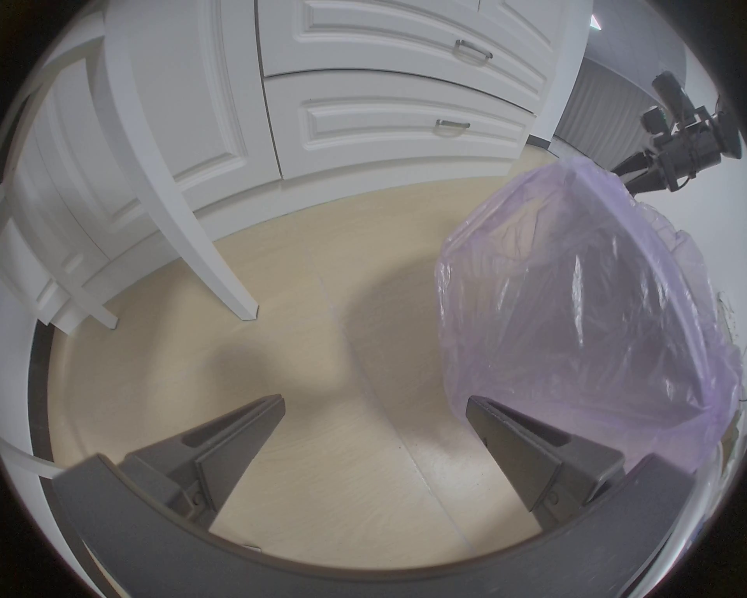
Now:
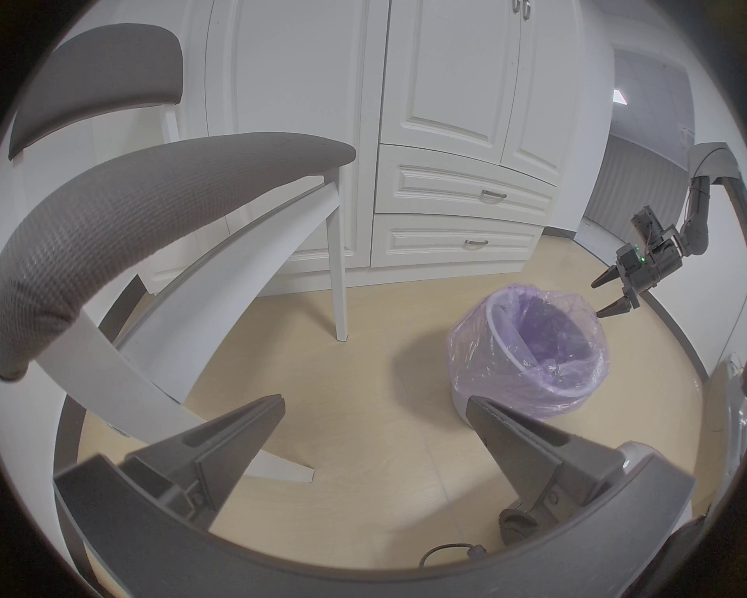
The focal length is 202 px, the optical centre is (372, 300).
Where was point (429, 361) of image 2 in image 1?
[409, 325]
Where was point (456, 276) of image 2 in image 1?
[426, 180]
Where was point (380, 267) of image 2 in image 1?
[301, 177]
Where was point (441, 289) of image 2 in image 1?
[408, 199]
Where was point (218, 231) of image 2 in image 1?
out of view
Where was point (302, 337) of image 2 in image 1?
[190, 328]
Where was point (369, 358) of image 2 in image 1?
[298, 343]
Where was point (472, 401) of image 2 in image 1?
on the gripper
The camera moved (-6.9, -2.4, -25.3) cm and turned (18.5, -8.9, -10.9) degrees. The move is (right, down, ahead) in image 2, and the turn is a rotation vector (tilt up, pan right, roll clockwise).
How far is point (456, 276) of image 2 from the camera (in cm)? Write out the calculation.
In image 1: (426, 180)
Lens distortion: too large to triangulate
Estimated depth ≈ 79.4 cm
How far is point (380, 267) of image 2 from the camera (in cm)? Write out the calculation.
In image 1: (301, 177)
Lens distortion: too large to triangulate
Estimated depth ≈ 67.6 cm
